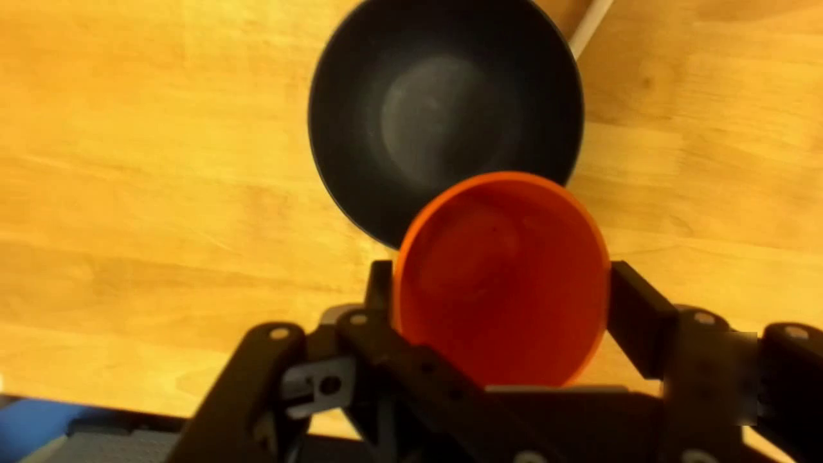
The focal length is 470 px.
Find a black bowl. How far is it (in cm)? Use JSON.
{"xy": [447, 103], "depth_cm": 35.1}
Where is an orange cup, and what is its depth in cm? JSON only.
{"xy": [501, 275], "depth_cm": 23.1}
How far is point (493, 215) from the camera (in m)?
0.219
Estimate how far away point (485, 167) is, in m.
0.363
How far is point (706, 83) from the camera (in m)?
0.342
